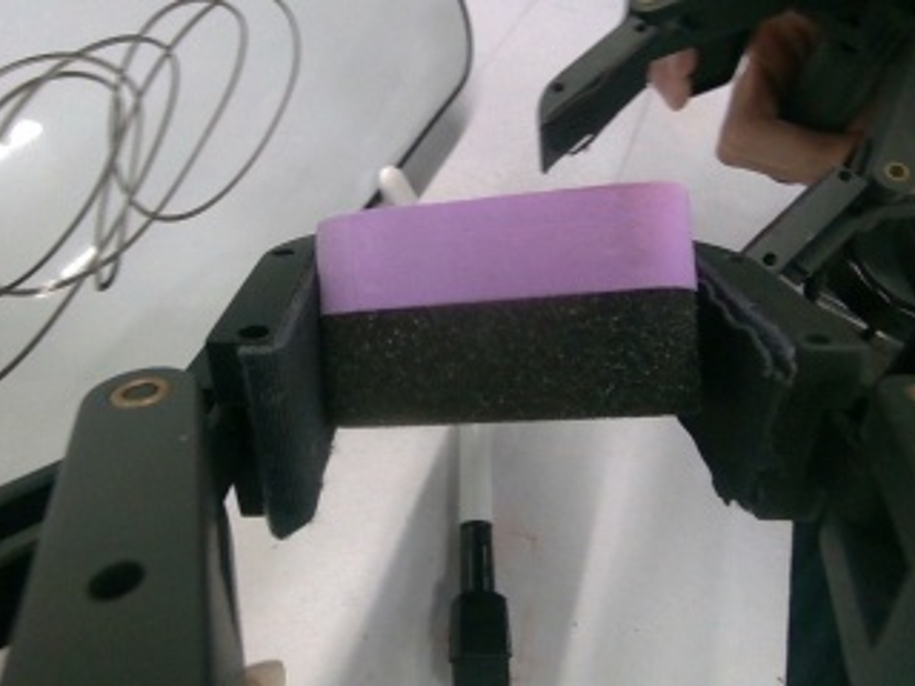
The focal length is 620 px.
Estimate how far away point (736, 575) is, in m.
0.215
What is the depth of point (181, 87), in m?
0.163
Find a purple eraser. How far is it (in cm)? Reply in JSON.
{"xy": [576, 241], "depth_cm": 9.1}
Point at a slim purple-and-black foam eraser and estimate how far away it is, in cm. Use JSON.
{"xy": [507, 304], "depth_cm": 9.2}
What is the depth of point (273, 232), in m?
0.189
